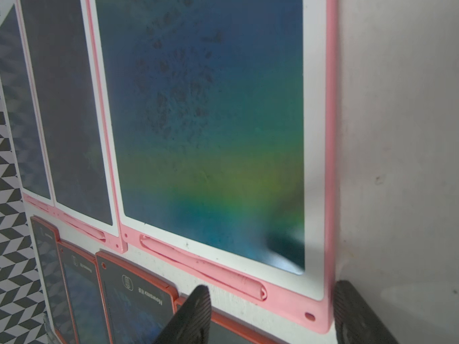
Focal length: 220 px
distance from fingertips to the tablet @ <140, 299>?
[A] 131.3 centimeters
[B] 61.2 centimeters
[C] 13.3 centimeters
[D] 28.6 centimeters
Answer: [C]
